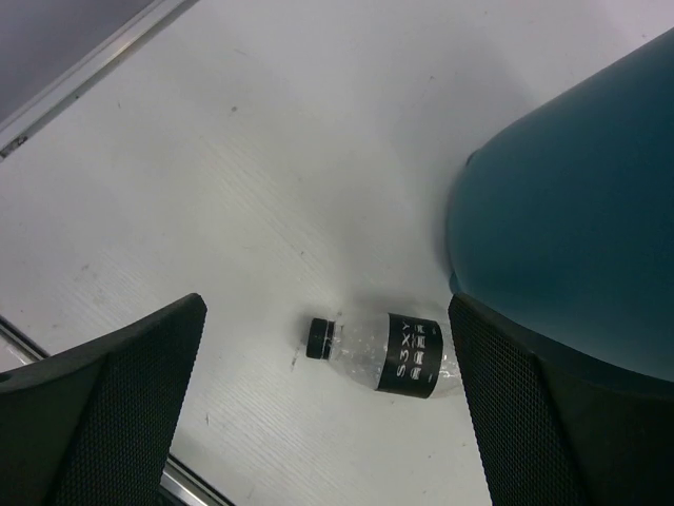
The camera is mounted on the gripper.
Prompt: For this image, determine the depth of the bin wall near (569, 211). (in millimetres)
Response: It's roughly 252 millimetres from the lens.

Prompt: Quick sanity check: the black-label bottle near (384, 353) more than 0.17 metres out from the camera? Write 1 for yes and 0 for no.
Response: 1

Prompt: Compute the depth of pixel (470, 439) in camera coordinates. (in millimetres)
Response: That's 387 millimetres.

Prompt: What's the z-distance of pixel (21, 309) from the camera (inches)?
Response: Depth: 11.8 inches.

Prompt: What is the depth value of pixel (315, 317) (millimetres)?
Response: Depth: 352 millimetres.

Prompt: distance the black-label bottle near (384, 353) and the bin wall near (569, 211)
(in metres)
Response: Roughly 0.160 metres in a straight line.

